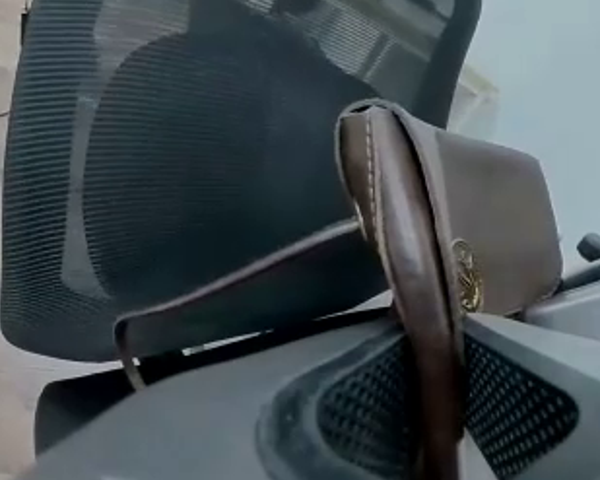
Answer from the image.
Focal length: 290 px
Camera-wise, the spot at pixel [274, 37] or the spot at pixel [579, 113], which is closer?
The spot at pixel [274, 37].
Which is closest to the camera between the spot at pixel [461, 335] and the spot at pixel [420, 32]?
The spot at pixel [461, 335].
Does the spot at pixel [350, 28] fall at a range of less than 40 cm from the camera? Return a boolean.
True
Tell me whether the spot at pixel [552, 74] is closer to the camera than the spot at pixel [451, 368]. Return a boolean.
False
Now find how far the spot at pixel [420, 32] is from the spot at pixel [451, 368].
About 38.4 cm.
